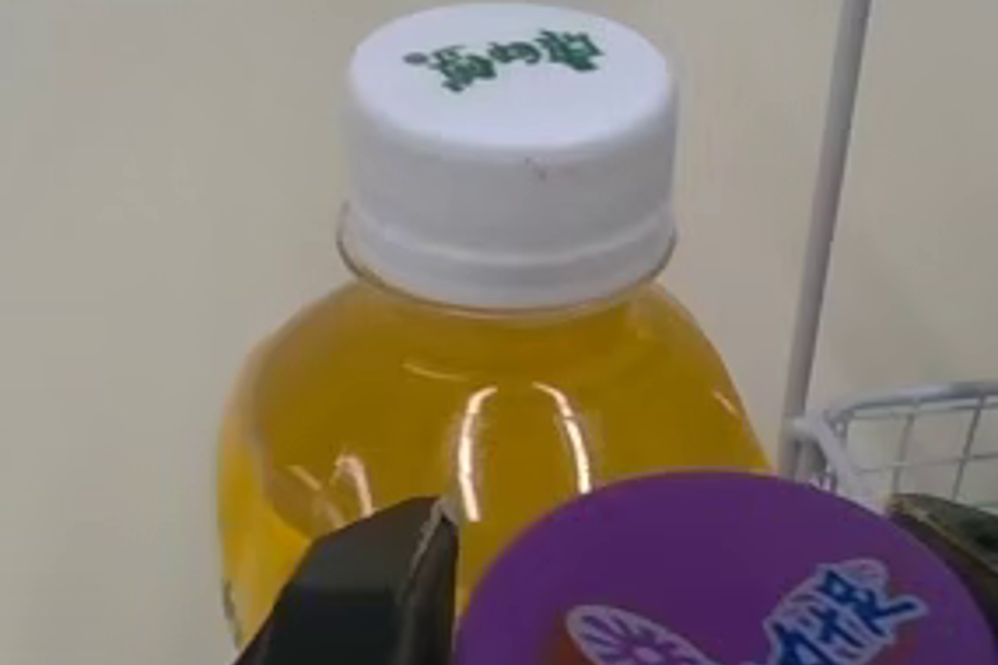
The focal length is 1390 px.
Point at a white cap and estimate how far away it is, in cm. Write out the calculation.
Location: (509, 127)
Endpoints: (348, 155), (674, 155)
Span in pixels = 674 - 348 = 326 px
Physical span ≈ 2.7 cm
Distance from the camera = focal length * physical span / span in pixels = 1390 * 2.7 / 326 = 11.5 cm
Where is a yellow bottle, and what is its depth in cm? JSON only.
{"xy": [502, 365], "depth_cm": 12.3}
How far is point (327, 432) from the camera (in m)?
0.13
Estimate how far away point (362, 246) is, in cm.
11.9
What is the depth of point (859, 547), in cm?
8.0
